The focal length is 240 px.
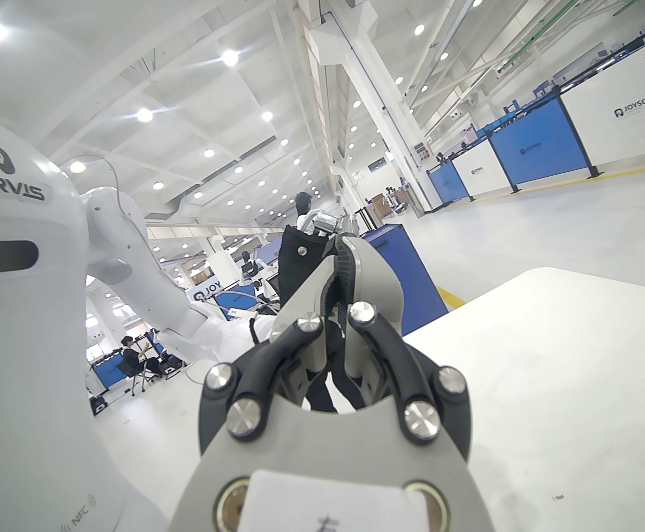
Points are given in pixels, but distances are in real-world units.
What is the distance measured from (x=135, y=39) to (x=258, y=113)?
2570mm

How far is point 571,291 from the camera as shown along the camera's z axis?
502 millimetres

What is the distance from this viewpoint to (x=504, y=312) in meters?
0.577

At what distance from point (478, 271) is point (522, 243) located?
499 mm

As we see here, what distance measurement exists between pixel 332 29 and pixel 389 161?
2866 mm

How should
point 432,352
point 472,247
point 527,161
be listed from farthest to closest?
point 527,161 > point 472,247 > point 432,352

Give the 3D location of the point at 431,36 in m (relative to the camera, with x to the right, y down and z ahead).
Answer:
(2.119, -3.998, 4.332)

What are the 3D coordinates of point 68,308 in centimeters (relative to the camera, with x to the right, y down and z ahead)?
(-25.3, 6.0, 22.8)

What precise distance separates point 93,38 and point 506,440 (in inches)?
158.75

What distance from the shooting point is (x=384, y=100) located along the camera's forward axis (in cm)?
402.7

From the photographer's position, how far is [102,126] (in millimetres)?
3136

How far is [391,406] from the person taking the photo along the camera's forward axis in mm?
64

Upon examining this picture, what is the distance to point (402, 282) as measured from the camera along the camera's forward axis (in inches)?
60.45

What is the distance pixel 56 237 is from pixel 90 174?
486.7cm

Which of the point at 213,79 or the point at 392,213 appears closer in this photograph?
the point at 213,79

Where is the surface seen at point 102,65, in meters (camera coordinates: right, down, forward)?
(-2.222, -1.890, 2.288)

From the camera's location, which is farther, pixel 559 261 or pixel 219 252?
pixel 219 252

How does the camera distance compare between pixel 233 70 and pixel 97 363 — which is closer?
pixel 233 70

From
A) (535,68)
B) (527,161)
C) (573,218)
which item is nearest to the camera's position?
(573,218)

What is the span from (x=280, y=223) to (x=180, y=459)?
5.050m

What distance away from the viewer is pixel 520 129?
3169 millimetres

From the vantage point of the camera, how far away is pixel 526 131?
3.117m

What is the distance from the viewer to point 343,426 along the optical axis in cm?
6.0
